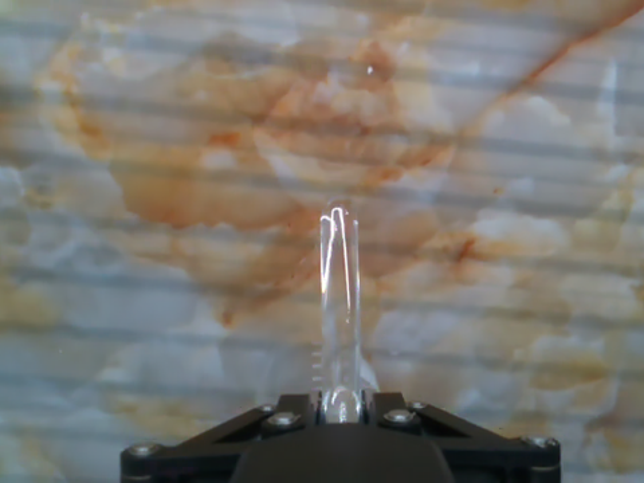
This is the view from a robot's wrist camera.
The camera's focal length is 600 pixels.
(1) Which lies at a shorter distance from the camera: the spot at 140,417 or the spot at 239,44?
Solution: the spot at 239,44
(2) Locate the marbled bench and estimate the distance from the camera (inches). If it isn't there, say 'skip'.
Solution: 121,269, 16.7 inches
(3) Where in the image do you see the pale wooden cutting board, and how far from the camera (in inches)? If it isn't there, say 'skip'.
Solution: skip
